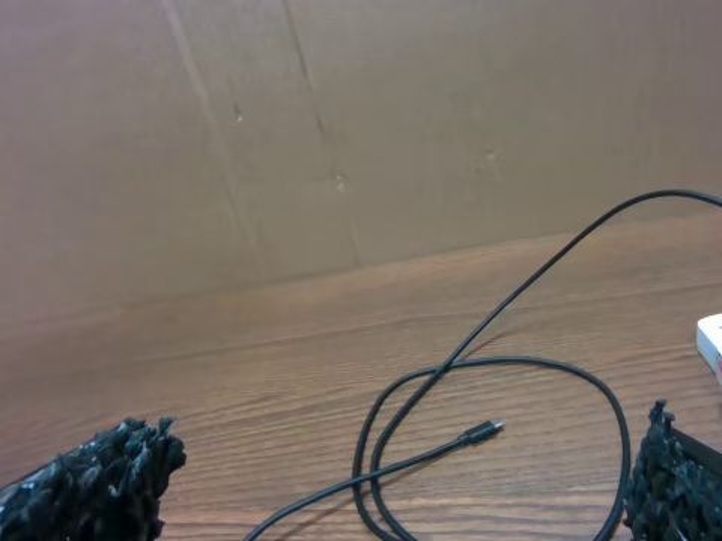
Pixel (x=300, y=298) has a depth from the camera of 63 centimetres.
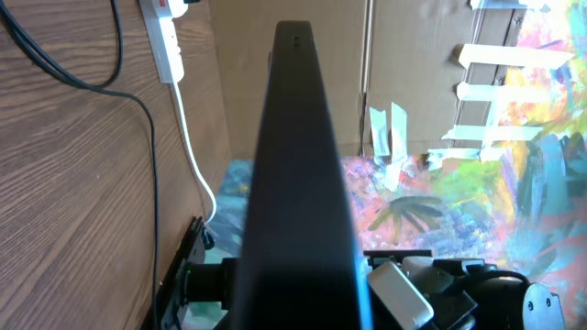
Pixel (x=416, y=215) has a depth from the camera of 117 centimetres.
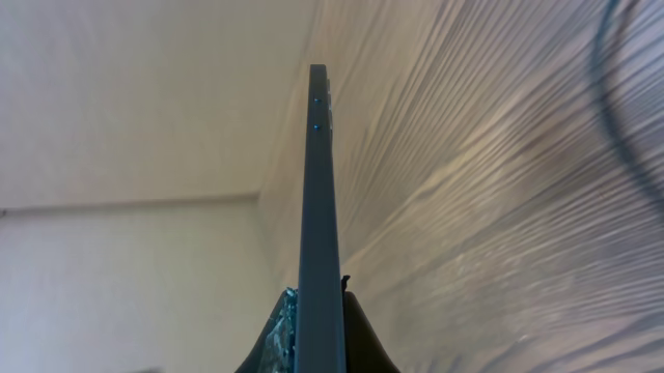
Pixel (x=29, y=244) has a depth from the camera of 85 centimetres.
